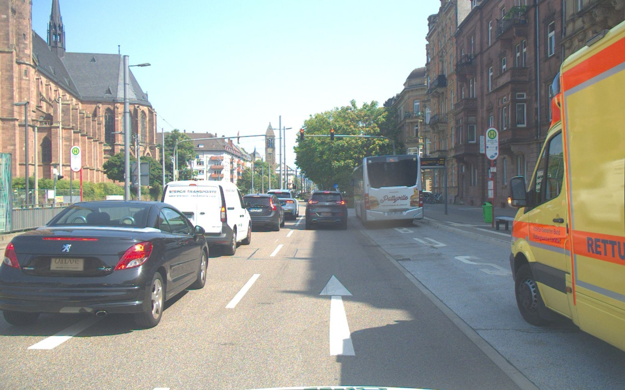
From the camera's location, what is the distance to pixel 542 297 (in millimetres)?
5889

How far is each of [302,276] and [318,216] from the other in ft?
40.9

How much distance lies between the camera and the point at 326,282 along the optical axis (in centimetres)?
910

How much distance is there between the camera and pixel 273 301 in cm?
759

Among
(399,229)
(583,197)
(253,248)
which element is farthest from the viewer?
(399,229)

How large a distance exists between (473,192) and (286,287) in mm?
39397

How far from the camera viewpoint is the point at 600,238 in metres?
4.27

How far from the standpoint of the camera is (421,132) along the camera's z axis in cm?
7727

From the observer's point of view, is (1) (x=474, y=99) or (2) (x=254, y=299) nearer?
(2) (x=254, y=299)

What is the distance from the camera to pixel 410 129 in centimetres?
7842

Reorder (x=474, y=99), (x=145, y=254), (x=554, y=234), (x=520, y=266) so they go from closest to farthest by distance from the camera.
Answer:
(x=554, y=234), (x=145, y=254), (x=520, y=266), (x=474, y=99)

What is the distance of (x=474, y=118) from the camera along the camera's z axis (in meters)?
44.4

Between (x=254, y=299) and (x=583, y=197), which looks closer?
(x=583, y=197)

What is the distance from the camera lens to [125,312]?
557 cm

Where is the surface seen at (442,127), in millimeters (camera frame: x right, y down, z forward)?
(13100, -6427, 55195)

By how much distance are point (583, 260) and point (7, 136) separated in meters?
83.1

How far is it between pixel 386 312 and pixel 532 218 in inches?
88.0

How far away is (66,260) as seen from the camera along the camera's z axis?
567cm

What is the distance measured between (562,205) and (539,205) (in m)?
0.63

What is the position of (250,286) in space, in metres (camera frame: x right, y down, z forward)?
(-1.12, 1.50, 8.70)

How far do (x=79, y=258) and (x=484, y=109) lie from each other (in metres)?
41.1

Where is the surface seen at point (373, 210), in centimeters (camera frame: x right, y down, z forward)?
(239, 74, 2256)

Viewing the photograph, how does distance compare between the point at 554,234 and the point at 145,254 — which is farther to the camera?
the point at 145,254
